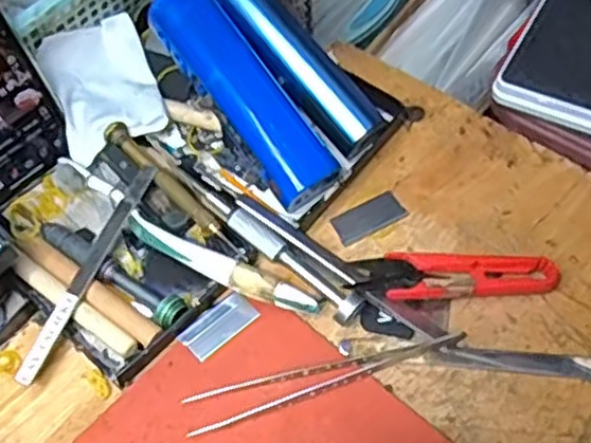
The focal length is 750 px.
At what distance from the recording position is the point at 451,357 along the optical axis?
0.358 meters

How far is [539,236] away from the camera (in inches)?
15.34

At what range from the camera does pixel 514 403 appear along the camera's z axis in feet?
1.130

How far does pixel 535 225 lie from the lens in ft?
1.289

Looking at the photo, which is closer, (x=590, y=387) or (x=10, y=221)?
(x=590, y=387)

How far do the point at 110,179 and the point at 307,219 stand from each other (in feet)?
0.374

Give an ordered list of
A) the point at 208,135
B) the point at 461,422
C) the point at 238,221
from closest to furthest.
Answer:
1. the point at 461,422
2. the point at 238,221
3. the point at 208,135

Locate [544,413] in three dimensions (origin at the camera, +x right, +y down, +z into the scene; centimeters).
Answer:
(11.3, 8.8, 34.0)

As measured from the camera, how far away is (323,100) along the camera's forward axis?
40.7cm

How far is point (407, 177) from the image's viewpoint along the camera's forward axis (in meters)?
0.415

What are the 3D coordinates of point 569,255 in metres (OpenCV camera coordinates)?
(0.138, 0.017, 0.382)

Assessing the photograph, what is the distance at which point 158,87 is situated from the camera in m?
0.437

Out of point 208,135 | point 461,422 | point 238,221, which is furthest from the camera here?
point 208,135

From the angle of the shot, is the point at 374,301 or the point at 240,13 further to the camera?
the point at 240,13

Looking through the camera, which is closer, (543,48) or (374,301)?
(374,301)

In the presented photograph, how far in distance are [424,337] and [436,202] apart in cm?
8.1

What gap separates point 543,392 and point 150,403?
18.4cm

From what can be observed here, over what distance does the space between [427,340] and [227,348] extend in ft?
0.318

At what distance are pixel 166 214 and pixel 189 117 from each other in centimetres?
6.4

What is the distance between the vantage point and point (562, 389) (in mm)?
346

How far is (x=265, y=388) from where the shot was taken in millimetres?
348

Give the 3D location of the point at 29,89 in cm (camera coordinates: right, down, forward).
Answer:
(-14.1, -7.0, 39.7)

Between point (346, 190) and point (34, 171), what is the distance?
0.572 ft
